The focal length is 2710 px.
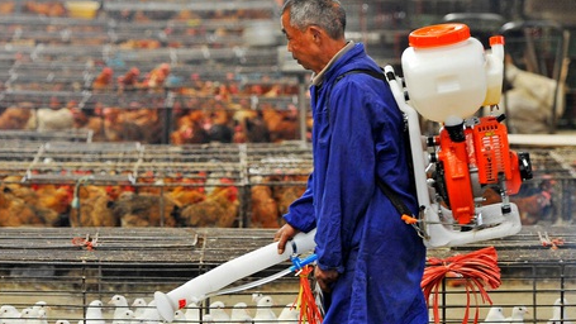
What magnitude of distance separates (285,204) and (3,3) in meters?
37.5

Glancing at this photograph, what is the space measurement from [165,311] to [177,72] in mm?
23313

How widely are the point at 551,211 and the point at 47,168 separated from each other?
3863 mm

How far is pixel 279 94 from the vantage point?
99.2 ft

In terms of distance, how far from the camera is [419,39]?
30.9 ft

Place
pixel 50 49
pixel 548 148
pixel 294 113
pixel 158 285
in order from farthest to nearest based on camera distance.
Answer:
1. pixel 50 49
2. pixel 294 113
3. pixel 548 148
4. pixel 158 285

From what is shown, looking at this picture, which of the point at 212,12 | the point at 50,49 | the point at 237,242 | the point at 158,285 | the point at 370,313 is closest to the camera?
the point at 370,313

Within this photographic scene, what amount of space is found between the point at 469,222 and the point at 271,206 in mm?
10225

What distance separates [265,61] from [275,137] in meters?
8.36

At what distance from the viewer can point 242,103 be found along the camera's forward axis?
28.9 metres

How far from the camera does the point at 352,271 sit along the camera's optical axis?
981cm

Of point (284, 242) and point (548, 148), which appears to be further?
point (548, 148)

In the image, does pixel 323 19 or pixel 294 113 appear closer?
pixel 323 19

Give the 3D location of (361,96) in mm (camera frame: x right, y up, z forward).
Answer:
(259, 230, 9606)

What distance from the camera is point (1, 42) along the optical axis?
41.5 meters

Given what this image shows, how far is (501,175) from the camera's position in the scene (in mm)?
9598

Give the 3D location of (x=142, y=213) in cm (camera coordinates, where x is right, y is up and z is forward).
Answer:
(-106, -37, 1977)

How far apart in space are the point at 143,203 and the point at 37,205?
85 cm

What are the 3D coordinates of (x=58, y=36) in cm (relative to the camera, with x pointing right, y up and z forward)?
(-356, 196, 4218)

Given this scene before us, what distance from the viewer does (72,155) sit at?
21734mm

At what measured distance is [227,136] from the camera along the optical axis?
2706cm

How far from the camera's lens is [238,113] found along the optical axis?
91.2ft

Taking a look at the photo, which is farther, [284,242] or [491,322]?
[491,322]
